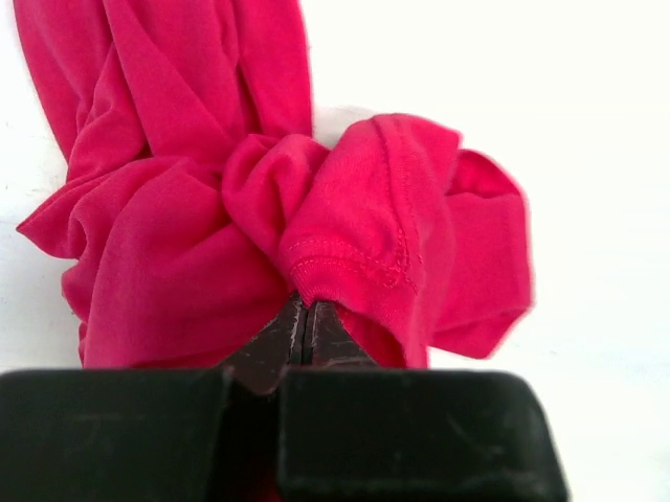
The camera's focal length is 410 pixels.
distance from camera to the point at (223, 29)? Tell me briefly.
180 millimetres or so.
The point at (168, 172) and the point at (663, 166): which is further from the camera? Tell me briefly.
The point at (663, 166) is more distant.
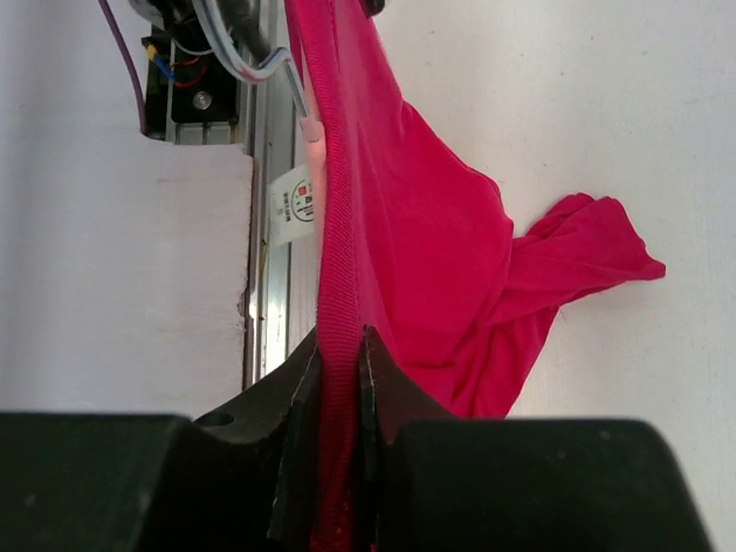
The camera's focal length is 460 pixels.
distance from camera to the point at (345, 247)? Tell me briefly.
124 millimetres or so.
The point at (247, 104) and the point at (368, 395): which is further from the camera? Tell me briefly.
The point at (247, 104) is more distant.
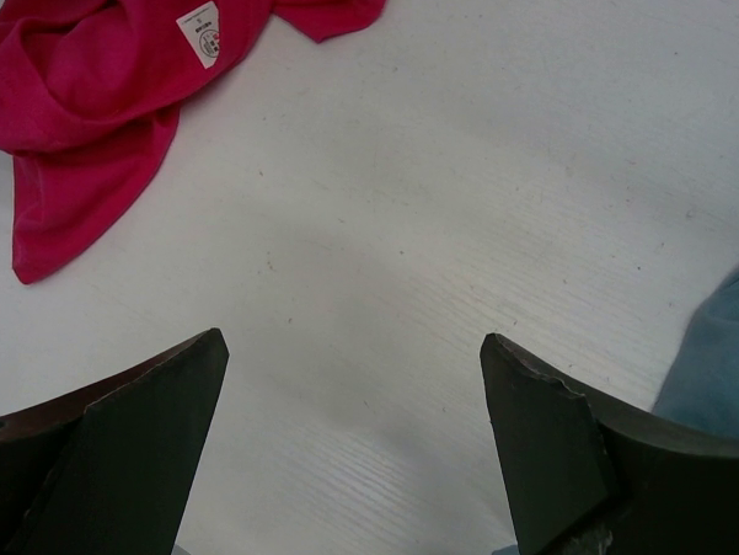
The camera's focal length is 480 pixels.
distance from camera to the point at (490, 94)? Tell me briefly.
277 millimetres or so.
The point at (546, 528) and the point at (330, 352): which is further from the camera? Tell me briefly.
The point at (330, 352) is more distant.
